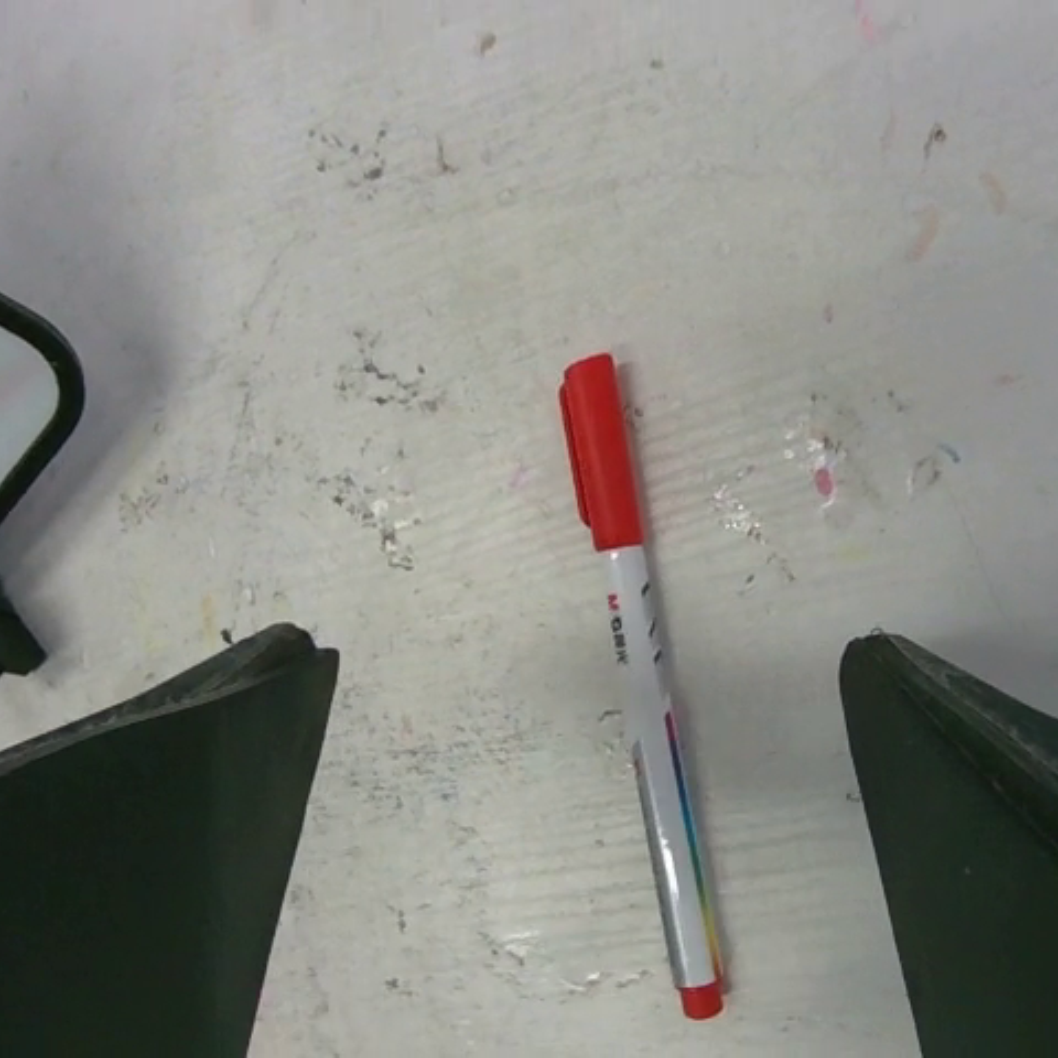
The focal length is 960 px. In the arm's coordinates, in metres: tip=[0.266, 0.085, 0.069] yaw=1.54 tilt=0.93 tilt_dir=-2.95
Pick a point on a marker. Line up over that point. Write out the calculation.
Marker: at (591, 395)
Where the gripper would land: (669, 618)
Error right in the picture ≈ -0.016 m
Error up in the picture ≈ 0.049 m
Picture right, in the arm's axes = (cos(yaw), sin(yaw)) = (cos(1.54), sin(1.54)) = (0.031, 1.000)
Picture up, in the arm's axes = (-sin(yaw), cos(yaw)) = (-1.000, 0.031)
Move = error right × picture right + error up × picture up = -0.016 × (0.031, 1.000) + 0.049 × (-1.000, 0.031) = (-0.049, -0.014) m
New position = tip + move = (0.266, 0.085) + (-0.049, -0.014) = (0.217, 0.071) m
Distance to move = √((-0.049)² + (-0.014)²) = 0.051 m
Already lined up (within 0.02 m)? 0.051 ≥ 0.02, so no
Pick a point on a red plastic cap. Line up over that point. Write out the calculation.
Red plastic cap: at (702, 1001)
Where the gripper would land: (669, 618)
Error right in the picture ≈ 0.008 m
Error up in the picture ≈ -0.081 m
Picture right, in the arm's axes = (cos(yaw), sin(yaw)) = (cos(1.54), sin(1.54)) = (0.031, 1.000)
Picture up, in the arm's axes = (-sin(yaw), cos(yaw)) = (-1.000, 0.031)
Move = error right × picture right + error up × picture up = 0.008 × (0.031, 1.000) + (-0.081) × (-1.000, 0.031) = (0.081, 0.005) m
New position = tip + move = (0.266, 0.085) + (0.081, 0.005) = (0.347, 0.090) m
Distance to move = √(0.081² + 0.005²) = 0.081 m
Already lined up (within 0.02 m)? 0.081 ≥ 0.02, so no
